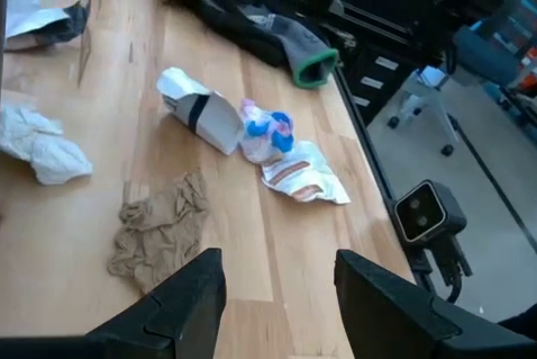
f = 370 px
L/R of the brown wad w.r.t. gripper	Left
the brown wad camera range	0.236 metres
